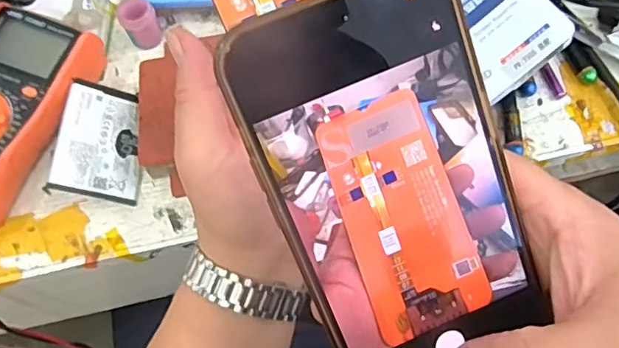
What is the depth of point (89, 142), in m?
0.431
